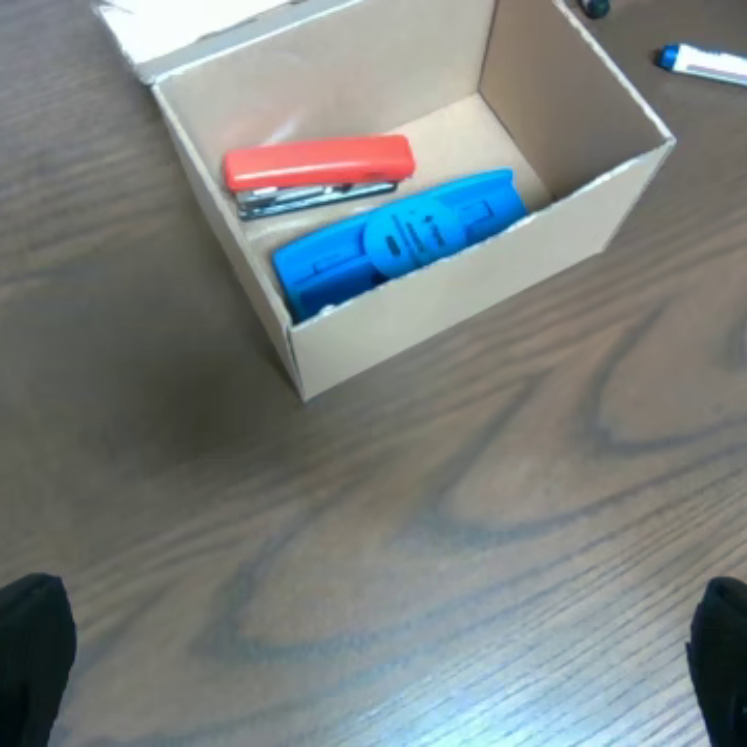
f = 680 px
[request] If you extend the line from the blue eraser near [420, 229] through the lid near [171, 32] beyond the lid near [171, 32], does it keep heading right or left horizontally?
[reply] Left.
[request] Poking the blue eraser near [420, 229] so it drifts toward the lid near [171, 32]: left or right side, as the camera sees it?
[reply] Right.
